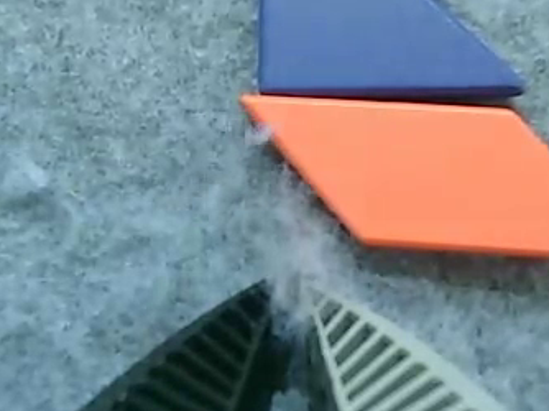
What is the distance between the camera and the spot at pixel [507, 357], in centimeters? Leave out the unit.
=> 12.9
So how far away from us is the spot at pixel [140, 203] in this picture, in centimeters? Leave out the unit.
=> 14.0
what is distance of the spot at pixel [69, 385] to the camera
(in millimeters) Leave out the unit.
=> 139
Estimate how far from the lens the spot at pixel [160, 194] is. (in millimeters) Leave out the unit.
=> 139
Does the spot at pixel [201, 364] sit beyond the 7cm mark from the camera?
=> yes
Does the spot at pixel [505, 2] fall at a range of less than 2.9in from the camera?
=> no
